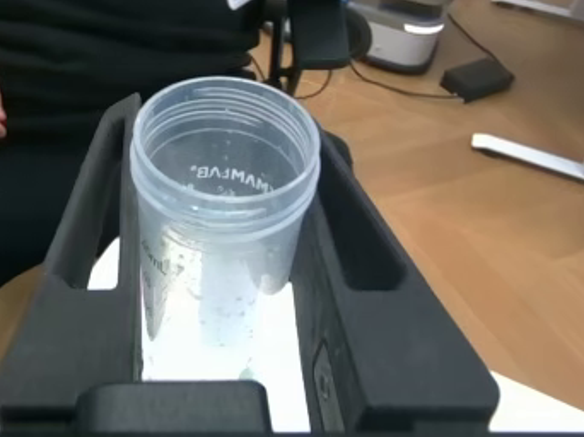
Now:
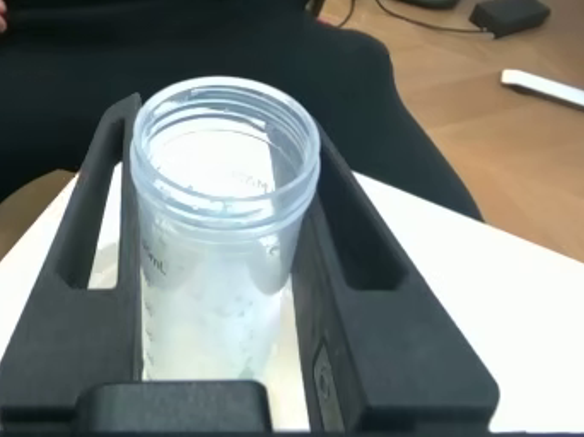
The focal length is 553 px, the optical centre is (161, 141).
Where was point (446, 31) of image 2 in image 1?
[419, 96]
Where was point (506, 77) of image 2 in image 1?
[476, 141]
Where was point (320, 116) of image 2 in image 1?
hidden
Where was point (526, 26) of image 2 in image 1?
[493, 91]
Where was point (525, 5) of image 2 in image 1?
[491, 71]
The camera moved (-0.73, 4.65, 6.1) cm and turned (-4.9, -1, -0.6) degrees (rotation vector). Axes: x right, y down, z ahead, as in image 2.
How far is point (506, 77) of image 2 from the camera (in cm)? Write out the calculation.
In image 1: (476, 141)
Lens distortion: small
With the camera's turn undone = (476, 141) rotated by (4.9, 1, 0.6) degrees = (490, 97)
Parallax in y = 97 - 77 = 20 px
Pixels from centre = 97 - 141 = -44 px
Depth = (focal length × move down - pixels from centre × move ahead) / parallax = (553 × 4.65 - (-44) × 6.1) / 20 = (2571.45 - (-268.4)) / 20 = 2839.85 / 20 = 142.0 cm
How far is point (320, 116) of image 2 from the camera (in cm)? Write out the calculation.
In image 1: hidden, so can't triangulate
Depth ≈ 49.2 cm
